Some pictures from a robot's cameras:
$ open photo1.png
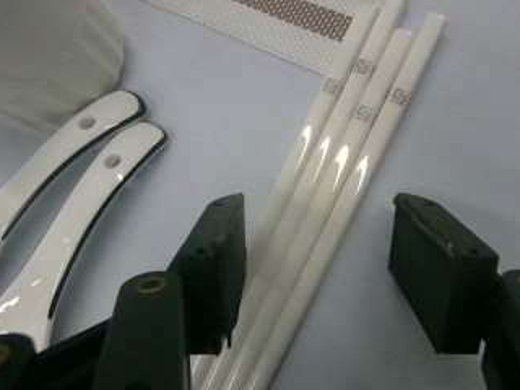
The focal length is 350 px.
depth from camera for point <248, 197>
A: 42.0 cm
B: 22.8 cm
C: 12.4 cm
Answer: C
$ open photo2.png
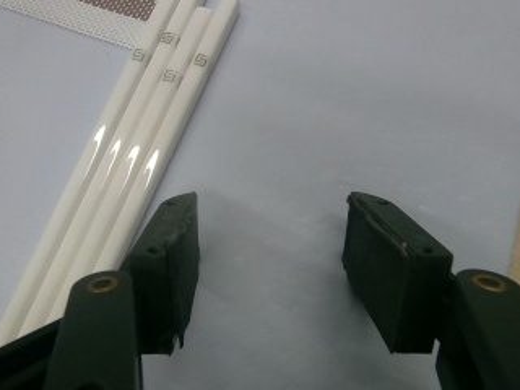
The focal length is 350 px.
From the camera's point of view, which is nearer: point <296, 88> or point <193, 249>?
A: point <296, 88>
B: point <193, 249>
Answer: B
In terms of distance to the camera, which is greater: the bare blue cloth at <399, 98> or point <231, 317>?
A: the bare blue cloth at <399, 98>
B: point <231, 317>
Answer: A
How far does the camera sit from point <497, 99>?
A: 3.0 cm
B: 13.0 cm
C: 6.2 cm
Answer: B
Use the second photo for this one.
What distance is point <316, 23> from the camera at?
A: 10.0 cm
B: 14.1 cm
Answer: B
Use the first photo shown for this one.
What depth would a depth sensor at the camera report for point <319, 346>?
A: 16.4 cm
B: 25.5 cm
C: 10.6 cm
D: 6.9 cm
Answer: C
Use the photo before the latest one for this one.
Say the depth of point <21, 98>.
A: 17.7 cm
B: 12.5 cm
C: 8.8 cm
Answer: B
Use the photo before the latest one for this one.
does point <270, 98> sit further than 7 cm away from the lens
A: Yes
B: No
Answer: A
